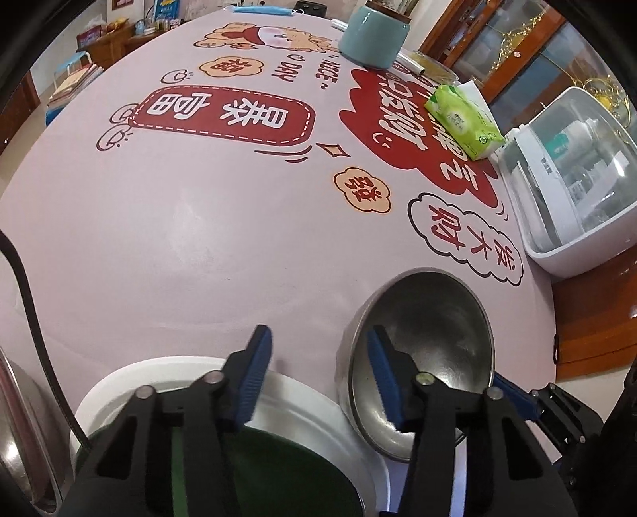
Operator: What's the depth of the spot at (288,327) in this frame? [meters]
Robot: Approx. 0.155 meters.
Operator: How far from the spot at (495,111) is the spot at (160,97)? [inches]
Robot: Approx. 33.8 inches.
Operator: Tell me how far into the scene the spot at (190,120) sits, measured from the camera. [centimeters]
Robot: Approx. 18.8 centimeters.
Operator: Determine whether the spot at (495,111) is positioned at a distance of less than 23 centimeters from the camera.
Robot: No.
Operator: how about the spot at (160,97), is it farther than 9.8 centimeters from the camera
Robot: Yes.
